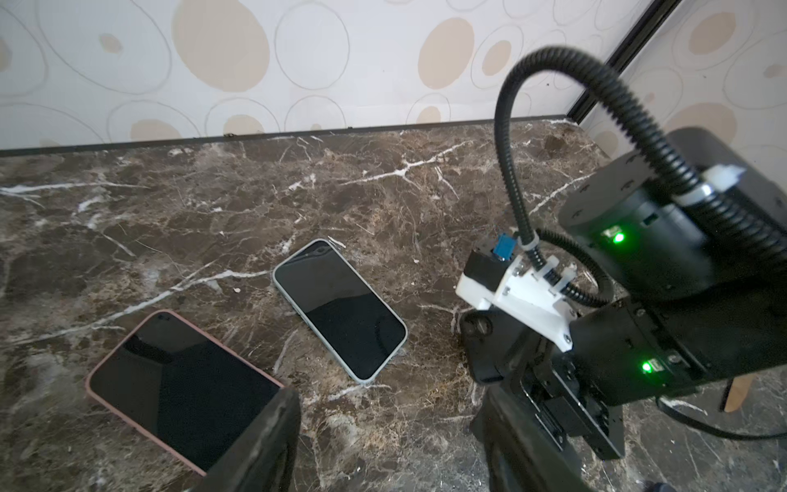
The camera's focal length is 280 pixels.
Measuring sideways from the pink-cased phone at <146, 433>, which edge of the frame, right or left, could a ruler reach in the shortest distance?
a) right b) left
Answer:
b
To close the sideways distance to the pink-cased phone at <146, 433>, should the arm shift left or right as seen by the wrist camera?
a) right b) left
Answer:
b
